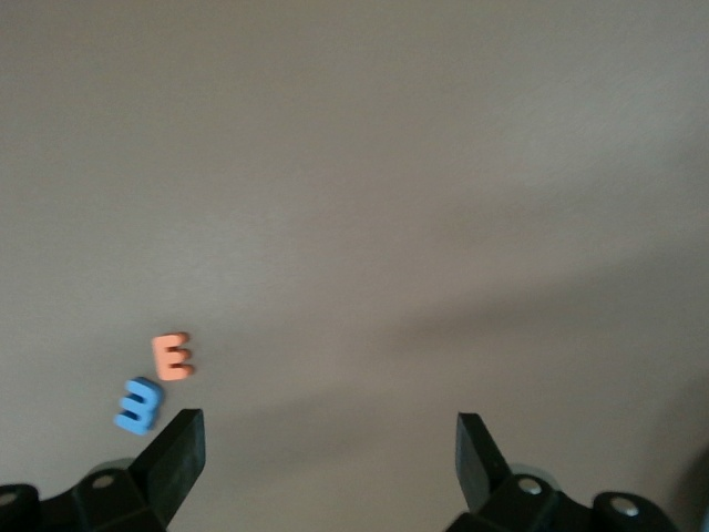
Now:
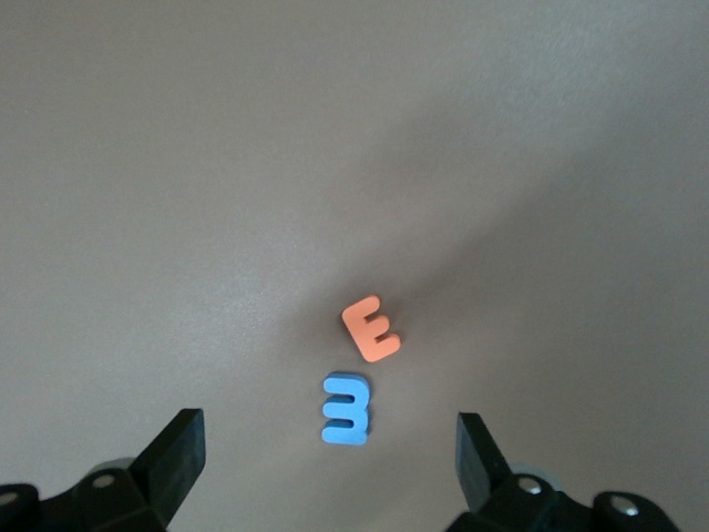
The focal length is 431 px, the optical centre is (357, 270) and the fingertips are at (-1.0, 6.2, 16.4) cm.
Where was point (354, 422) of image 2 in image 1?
[140, 417]
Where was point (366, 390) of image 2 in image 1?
[156, 398]
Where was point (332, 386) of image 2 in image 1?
[131, 386]
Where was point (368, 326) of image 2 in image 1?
[167, 354]
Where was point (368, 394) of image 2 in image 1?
[157, 400]
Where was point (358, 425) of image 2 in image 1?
[143, 420]
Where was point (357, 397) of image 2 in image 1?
[147, 401]
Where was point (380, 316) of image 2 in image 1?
[179, 350]
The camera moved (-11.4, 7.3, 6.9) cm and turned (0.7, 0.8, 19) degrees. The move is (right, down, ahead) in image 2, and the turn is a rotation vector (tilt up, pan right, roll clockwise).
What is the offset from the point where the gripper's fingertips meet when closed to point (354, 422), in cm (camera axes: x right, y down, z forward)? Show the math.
Same point in image 1: (140, 417)
Lens distortion: small
Without the rotation = (140, 417) rotated by (-0.7, -0.8, -19) degrees = (193, 488)
Shift in x = 193 - 354 = -161 px
Pixels from centre = 193 - 357 = -164 px
Depth = (focal length * move right - pixels from centre * move ahead) / shift = (431 * (-11.4) - (-164) * 6.9) / (-161) = (-4913.4 - (-1131.6)) / (-161) = -3781.8 / (-161) = 23.5 cm
Right of the camera = (x - centre x) * depth / focal length = (354 - 357) * 23.5 / 431 = -0.2 cm
Down from the camera = (y - centre y) * depth / focal length = (422 - 270) * 23.5 / 431 = 8.3 cm
Offset = (right, down, depth) - fingertips = (-0.2, 8.3, 23.5) - (-1.0, 6.2, 16.4) = (0.8, 2.1, 7.1) cm
If I closed now, would that point be between the fingertips? no
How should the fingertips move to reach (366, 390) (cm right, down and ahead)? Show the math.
Same point in image 1: (156, 398)
Lens distortion: small
Without the rotation = (156, 398) rotated by (-0.7, -0.8, -19) degrees = (202, 465)
Shift in x = 202 - 366 = -164 px
Pixels from centre = 202 - 357 = -155 px
Depth = (focal length * move right - pixels from centre * move ahead) / shift = (431 * (-11.4) - (-155) * 6.9) / (-164) = (-4913.4 - (-1069.5)) / (-164) = -3843.9 / (-164) = 23.4 cm
Right of the camera = (x - centre x) * depth / focal length = (366 - 357) * 23.4 / 431 = 0.5 cm
Down from the camera = (y - centre y) * depth / focal length = (390 - 270) * 23.4 / 431 = 6.5 cm
Offset = (right, down, depth) - fingertips = (0.5, 6.5, 23.4) - (-1.0, 6.2, 16.4) = (1.5, 0.3, 7.0) cm
If I closed now, would that point be between the fingertips? no
